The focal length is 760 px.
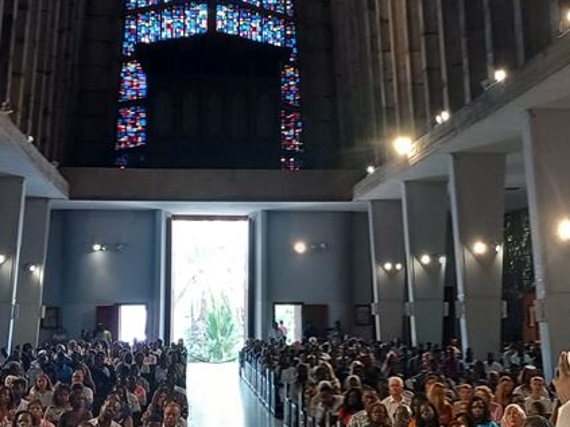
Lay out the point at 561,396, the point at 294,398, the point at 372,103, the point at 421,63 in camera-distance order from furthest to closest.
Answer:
the point at 372,103 → the point at 421,63 → the point at 294,398 → the point at 561,396

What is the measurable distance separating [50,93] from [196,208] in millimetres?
6487

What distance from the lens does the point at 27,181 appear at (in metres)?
21.1

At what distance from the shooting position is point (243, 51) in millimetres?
28680

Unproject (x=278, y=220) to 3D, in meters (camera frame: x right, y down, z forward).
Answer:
(-0.25, 0.25, 28.64)

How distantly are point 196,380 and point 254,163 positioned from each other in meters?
9.23

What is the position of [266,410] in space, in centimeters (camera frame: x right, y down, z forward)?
(-39, 413, 1599)

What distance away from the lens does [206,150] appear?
28.5 meters

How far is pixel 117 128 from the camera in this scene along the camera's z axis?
99.2ft

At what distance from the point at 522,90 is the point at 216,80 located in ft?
61.0

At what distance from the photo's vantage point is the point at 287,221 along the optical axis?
2867cm

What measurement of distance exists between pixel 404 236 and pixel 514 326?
8.37 metres

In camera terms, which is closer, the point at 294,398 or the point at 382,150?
the point at 294,398

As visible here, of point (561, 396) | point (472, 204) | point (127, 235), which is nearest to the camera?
point (561, 396)

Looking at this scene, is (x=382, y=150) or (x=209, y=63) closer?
(x=382, y=150)

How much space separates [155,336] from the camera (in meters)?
27.9

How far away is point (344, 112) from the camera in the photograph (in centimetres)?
2857

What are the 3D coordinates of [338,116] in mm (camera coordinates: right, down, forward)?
(2143, -3859, 30025)

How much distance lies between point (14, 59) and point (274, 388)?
10972mm

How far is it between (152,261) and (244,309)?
4.64 metres

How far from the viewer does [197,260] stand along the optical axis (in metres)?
30.9

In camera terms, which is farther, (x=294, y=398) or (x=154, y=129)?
(x=154, y=129)

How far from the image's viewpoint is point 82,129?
98.3ft
